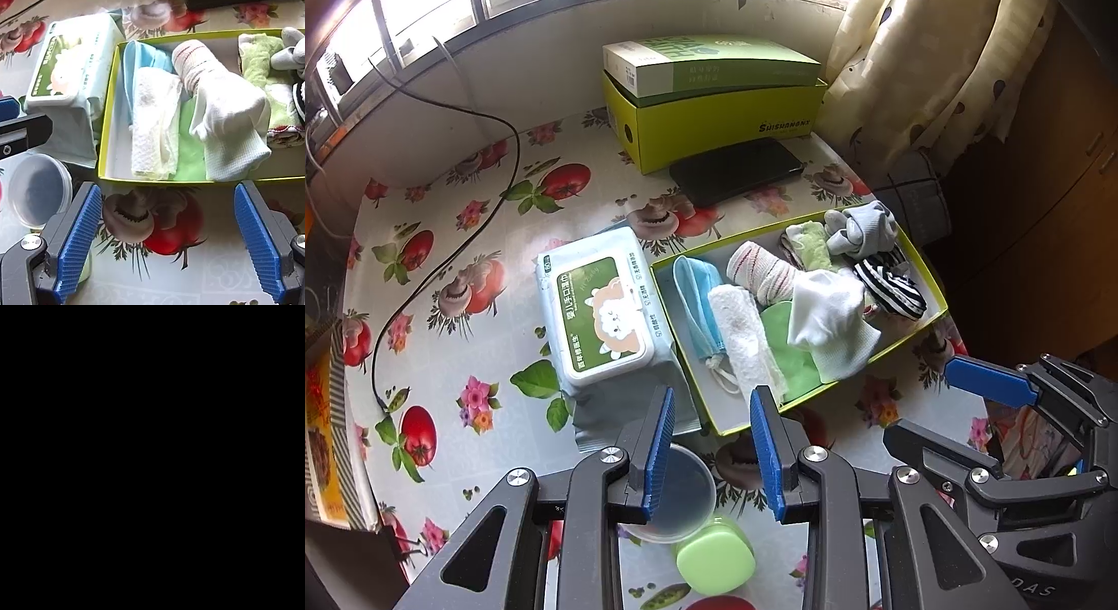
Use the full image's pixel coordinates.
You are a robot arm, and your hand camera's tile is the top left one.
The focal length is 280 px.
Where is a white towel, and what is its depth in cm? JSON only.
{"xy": [153, 129], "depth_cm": 24.7}
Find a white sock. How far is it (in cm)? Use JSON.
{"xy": [229, 115], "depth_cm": 20.0}
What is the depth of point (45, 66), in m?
0.275
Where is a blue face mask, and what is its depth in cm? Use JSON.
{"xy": [132, 60], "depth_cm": 27.9}
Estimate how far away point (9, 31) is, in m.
0.426
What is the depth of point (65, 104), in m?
0.251
